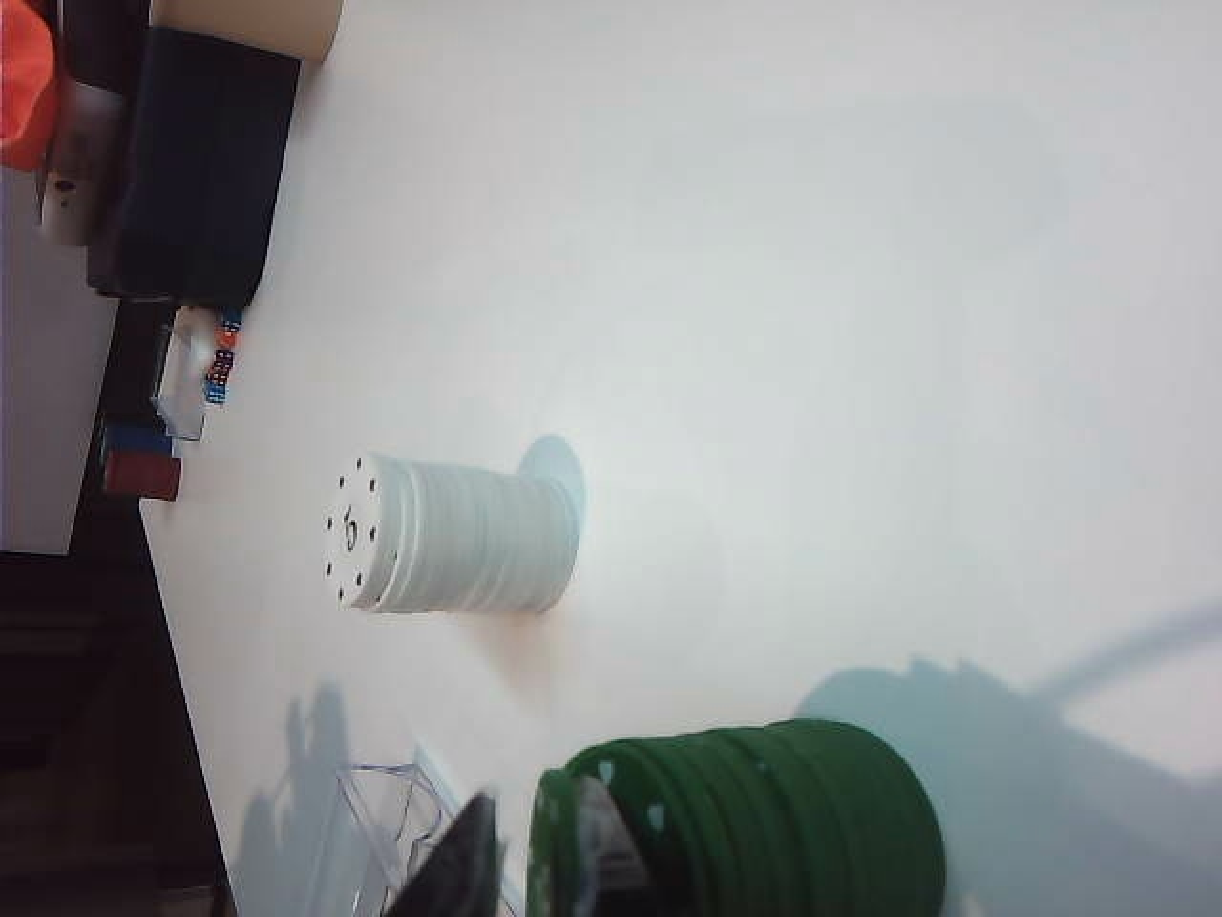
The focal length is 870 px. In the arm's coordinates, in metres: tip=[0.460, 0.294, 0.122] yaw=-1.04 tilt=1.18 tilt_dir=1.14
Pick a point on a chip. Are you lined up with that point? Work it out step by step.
Chip: pixel (556, 841)
Going straight down, the gripper lands at: (775, 789)
Gap right in the image ≈ -0.028 m
Gap up in the image ≈ -0.008 m
Image right, in the arm's axes = (cos(yaw), sin(yaw)) = (cos(-1.04), sin(-1.04)) = (0.506, -0.862)
Image up, in the arm's axes = (-sin(yaw), cos(yaw)) = (0.862, 0.506)
Move = gap right * image right + gap up * image up = -0.028 * (0.506, -0.862) + (-0.008) * (0.862, 0.506) = (-0.021, 0.020) m
Target = tip + move = (0.460, 0.294) + (-0.021, 0.020) = (0.439, 0.314) m
Distance to move = sqrt((-0.021)^2 + 0.020^2) = 0.029 m
Lined up (within 0.02 m)? 0.029 >= 0.02, so no
